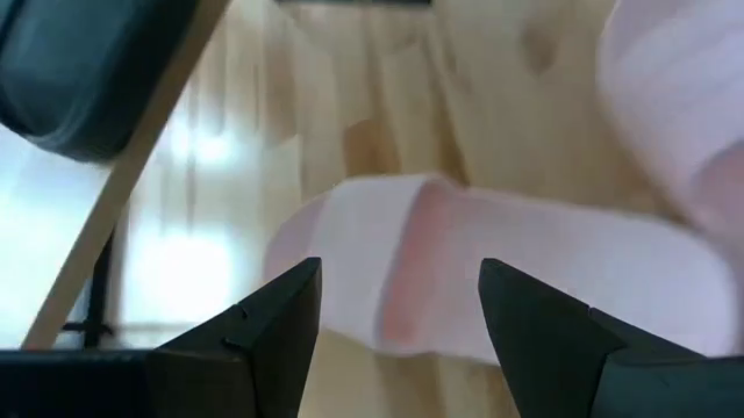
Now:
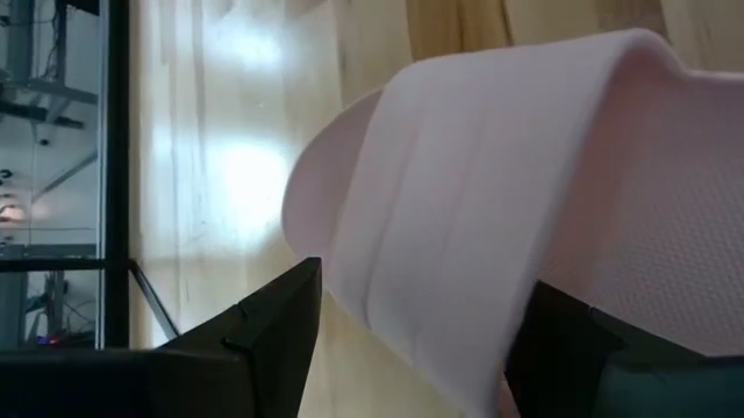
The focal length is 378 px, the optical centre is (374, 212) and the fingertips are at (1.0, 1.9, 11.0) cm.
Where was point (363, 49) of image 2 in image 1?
[316, 167]
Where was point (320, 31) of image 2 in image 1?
[287, 156]
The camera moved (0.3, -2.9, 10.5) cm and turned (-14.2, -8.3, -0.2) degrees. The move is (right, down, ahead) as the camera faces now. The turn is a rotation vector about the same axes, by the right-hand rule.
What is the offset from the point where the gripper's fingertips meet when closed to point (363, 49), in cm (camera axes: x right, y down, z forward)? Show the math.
Same point in image 1: (316, 167)
Lens distortion: small, but there's too little parallax to triangulate reliably
Estimated depth ≈ 19.9 cm
Right of the camera = (x - centre x) * depth / focal length = (363 - 374) * 19.9 / 378 = -0.6 cm
Down from the camera = (y - centre y) * depth / focal length = (49 - 212) * 19.9 / 378 = -8.6 cm
From the fingertips = (right, down, depth) - fingertips = (-0.6, -8.6, 19.9) - (1.0, 1.9, 11.0) = (-1.6, -10.5, 8.9) cm
Is that point where the fingertips would close? no
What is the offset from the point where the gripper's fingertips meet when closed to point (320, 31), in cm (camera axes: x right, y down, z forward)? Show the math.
Same point in image 1: (287, 156)
Lens distortion: small, but there's too little parallax to triangulate reliably
Estimated depth ≈ 21.9 cm
Right of the camera = (x - centre x) * depth / focal length = (320 - 374) * 21.9 / 378 = -3.1 cm
Down from the camera = (y - centre y) * depth / focal length = (31 - 212) * 21.9 / 378 = -10.5 cm
From the fingertips = (right, down, depth) - fingertips = (-3.1, -10.5, 21.9) - (1.0, 1.9, 11.0) = (-4.1, -12.4, 10.9) cm
Is that point where the fingertips would close? no
